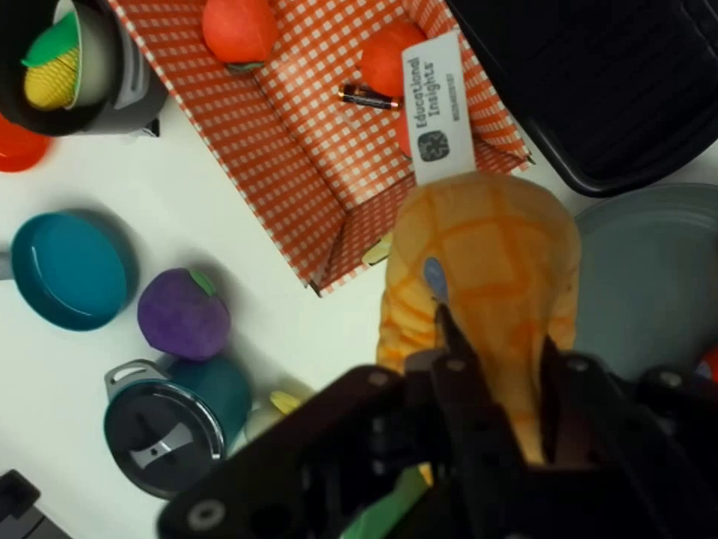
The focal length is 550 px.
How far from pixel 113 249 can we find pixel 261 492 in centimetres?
45.8

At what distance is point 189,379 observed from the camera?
485mm

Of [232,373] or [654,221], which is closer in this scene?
[654,221]

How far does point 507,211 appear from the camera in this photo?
0.544 feet

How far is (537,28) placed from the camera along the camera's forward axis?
0.407 m

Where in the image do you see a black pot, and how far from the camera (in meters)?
(4, 75), 0.418 meters

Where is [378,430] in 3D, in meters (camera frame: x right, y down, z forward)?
(0.004, 0.034, 0.114)

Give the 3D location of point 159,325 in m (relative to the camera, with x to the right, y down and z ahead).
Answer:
(-0.170, 0.048, 0.476)

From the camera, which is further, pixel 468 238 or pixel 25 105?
pixel 25 105

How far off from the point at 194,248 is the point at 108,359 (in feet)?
0.526

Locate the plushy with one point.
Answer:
(484, 231)

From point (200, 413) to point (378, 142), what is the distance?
10.73 inches

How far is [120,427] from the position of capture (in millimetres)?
484

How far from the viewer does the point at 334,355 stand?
1.733ft

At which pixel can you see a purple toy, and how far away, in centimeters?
(185,314), 47.2 centimeters

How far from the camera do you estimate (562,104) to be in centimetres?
42.1

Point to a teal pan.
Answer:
[73, 273]

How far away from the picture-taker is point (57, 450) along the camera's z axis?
621 mm

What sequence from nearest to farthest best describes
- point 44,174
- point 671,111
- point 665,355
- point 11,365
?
point 671,111 < point 665,355 < point 44,174 < point 11,365

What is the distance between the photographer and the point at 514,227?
0.162 meters

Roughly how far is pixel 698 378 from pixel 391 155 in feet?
1.176
